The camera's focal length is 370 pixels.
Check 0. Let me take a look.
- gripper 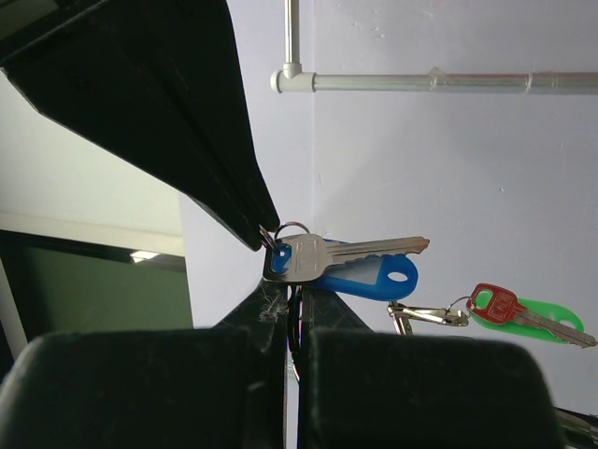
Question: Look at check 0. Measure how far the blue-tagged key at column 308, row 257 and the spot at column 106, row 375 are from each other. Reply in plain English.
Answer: The direct distance between the blue-tagged key at column 308, row 257 and the spot at column 106, row 375 works out to 9.4 cm.

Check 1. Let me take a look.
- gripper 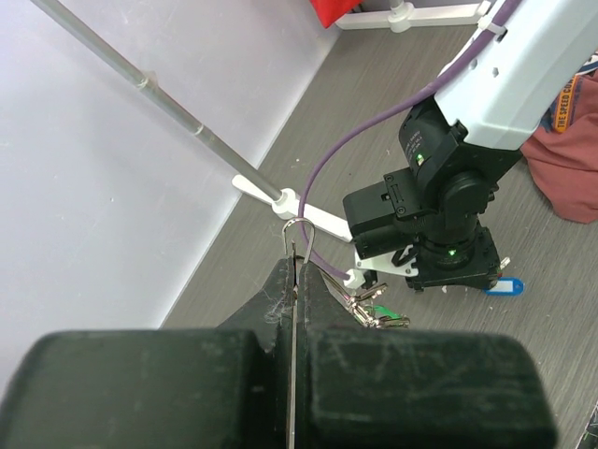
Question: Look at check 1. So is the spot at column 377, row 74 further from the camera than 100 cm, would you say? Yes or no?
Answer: no

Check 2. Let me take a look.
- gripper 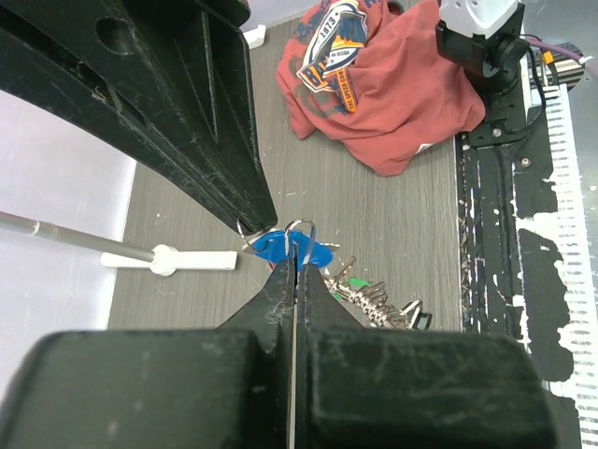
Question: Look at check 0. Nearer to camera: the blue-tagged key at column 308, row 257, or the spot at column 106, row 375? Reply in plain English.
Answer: Between the spot at column 106, row 375 and the blue-tagged key at column 308, row 257, the nearer to the camera turns out to be the spot at column 106, row 375.

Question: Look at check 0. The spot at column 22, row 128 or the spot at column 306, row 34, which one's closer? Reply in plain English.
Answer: In the depth comparison of the spot at column 306, row 34 and the spot at column 22, row 128, the closer one is the spot at column 306, row 34.

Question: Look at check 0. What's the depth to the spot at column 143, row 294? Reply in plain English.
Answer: From the look of it, the spot at column 143, row 294 is 120.7 cm from the camera.

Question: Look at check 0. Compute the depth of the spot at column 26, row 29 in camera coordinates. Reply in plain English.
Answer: From where the picture was taken, the spot at column 26, row 29 is about 7.0 cm away.

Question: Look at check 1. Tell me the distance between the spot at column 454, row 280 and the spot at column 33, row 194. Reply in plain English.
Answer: The 3D distance between the spot at column 454, row 280 and the spot at column 33, row 194 comes to 66.2 cm.

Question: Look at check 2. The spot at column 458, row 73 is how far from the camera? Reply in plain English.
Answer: In camera coordinates, the spot at column 458, row 73 has a depth of 49.7 cm.

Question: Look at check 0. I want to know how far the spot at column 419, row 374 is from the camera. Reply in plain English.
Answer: The depth of the spot at column 419, row 374 is 3.3 cm.

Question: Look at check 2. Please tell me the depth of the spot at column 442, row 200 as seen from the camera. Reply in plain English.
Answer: Measured from the camera, the spot at column 442, row 200 is 51.0 cm away.

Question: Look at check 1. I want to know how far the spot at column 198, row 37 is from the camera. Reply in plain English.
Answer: The estimated depth of the spot at column 198, row 37 from the camera is 70.5 cm.

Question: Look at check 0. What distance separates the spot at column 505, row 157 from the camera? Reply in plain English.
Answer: The camera is separated from the spot at column 505, row 157 by 62.3 cm.

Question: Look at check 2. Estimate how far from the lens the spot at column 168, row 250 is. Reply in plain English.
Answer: The spot at column 168, row 250 is at a depth of 70.7 cm.

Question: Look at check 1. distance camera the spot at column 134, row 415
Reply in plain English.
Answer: From the look of it, the spot at column 134, row 415 is 3.0 cm from the camera.

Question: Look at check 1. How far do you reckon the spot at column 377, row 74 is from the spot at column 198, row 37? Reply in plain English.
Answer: The spot at column 377, row 74 and the spot at column 198, row 37 sit about 36.8 cm from each other.

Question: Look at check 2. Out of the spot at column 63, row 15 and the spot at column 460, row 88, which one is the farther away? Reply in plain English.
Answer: Of the spot at column 63, row 15 and the spot at column 460, row 88, the one with the larger depth is the spot at column 460, row 88.

